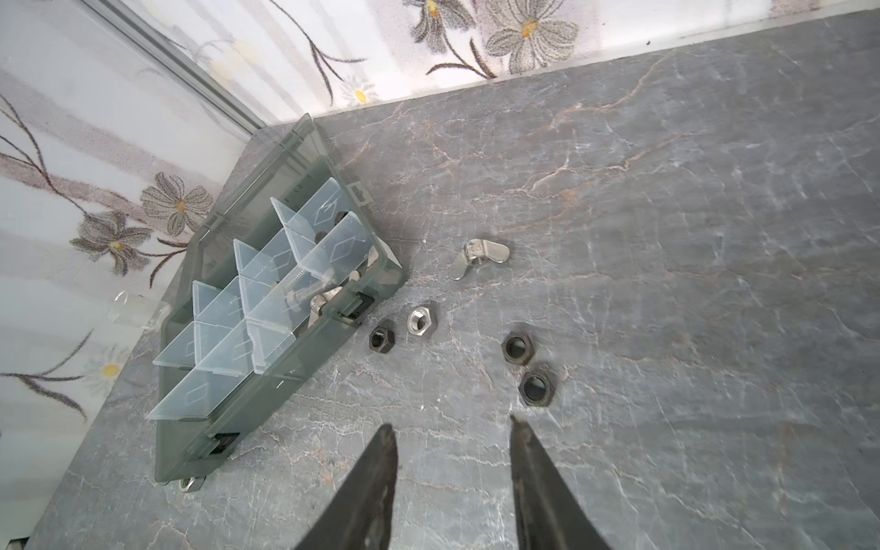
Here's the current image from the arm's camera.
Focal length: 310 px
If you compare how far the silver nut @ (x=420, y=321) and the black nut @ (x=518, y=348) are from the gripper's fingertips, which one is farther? The silver nut
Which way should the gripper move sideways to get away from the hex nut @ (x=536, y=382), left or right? Left
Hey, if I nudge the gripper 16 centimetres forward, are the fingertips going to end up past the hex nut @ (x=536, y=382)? Yes
